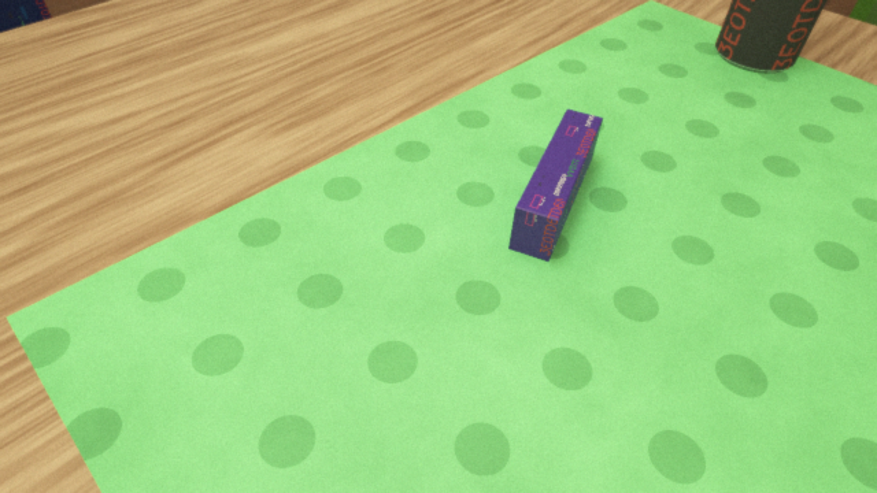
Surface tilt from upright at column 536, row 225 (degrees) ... 0
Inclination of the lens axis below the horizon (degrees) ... 46
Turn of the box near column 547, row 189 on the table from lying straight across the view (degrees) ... 66
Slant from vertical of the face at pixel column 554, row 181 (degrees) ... 90
